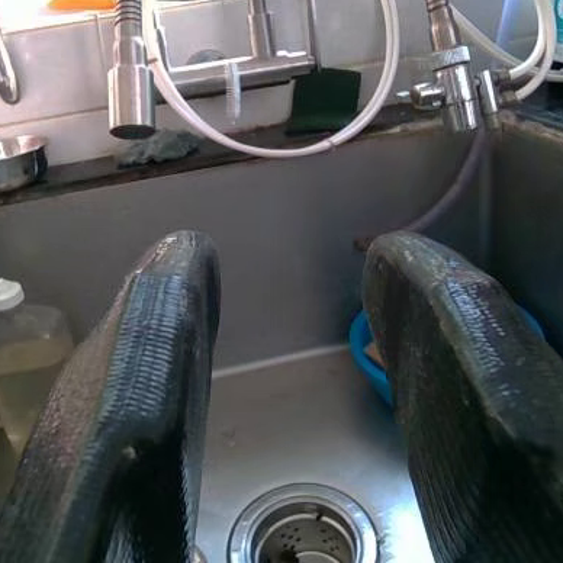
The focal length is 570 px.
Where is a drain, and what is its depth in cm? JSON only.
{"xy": [302, 523], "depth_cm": 43.4}
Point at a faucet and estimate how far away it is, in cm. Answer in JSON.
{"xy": [451, 90], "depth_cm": 35.7}
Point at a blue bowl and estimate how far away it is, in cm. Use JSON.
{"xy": [367, 363], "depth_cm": 49.4}
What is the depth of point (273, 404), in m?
0.543
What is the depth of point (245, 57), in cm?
50.8
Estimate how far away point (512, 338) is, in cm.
6.4
